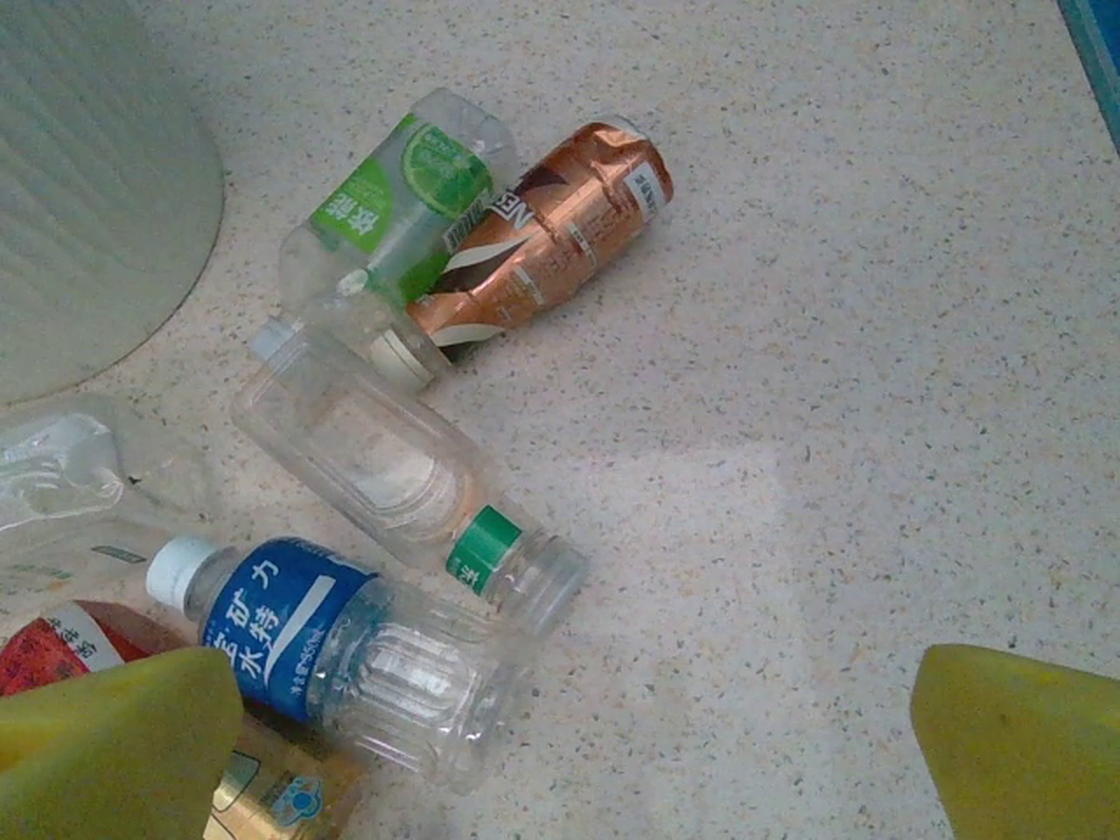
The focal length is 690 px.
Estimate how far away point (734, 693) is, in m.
0.297
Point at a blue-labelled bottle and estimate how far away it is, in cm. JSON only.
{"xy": [356, 655], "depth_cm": 25.1}
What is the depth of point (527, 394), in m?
0.344
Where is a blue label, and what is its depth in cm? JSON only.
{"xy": [273, 613], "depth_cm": 25.4}
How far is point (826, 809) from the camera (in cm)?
28.2
